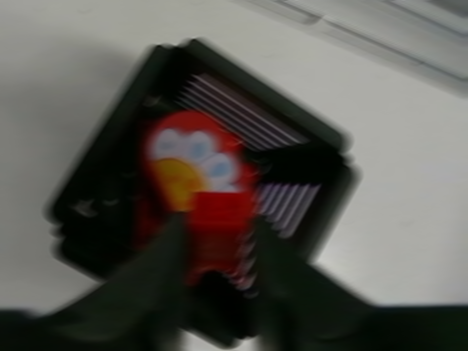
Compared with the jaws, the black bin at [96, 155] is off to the left.
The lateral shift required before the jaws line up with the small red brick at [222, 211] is 1 millimetre to the right.
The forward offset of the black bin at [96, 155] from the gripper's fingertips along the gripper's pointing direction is 23 millimetres.
